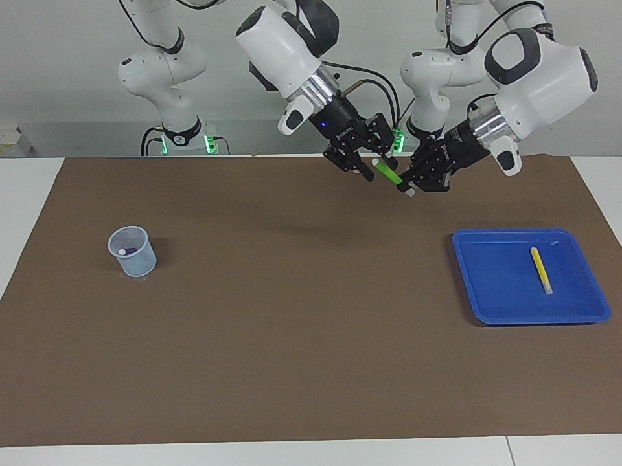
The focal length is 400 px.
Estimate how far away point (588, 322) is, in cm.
93.4
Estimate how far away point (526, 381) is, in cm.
85.6
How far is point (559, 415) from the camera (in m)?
0.815
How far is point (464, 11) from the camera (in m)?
1.007
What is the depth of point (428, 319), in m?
0.940
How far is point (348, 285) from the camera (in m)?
0.988
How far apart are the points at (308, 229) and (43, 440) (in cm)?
73.1
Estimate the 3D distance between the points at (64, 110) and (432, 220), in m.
1.697
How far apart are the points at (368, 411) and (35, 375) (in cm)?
70.5
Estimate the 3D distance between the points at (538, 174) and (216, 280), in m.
1.006
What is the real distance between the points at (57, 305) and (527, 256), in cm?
117.2
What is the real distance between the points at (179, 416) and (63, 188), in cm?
75.1
